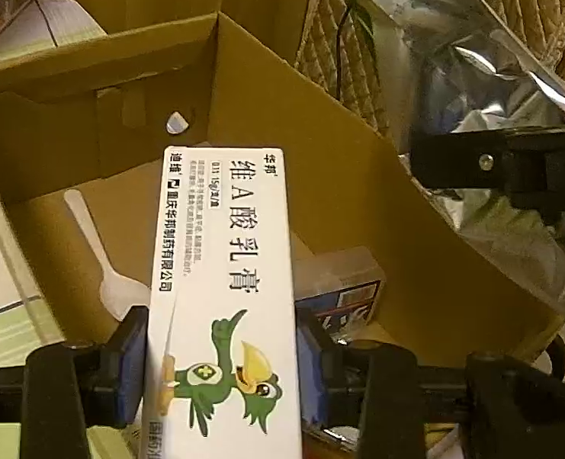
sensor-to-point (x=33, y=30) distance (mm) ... 602
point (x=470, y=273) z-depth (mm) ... 309
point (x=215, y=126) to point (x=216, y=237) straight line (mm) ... 346
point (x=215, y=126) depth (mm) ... 487
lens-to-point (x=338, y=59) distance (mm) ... 800
